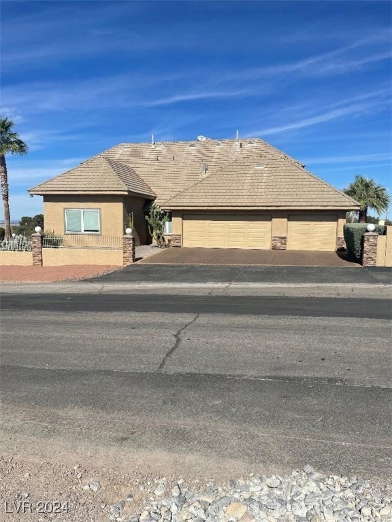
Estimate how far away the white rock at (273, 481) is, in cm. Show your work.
Edge pixels: (265, 482), (281, 482)
Real span ≈ 12.7 cm
Span in the image = 281 - 265 = 16 px
Focal length ≈ 440 px
Distance from the camera = focal length × real span / span in the image = 440 × 12.7 / 16 = 349.2 cm
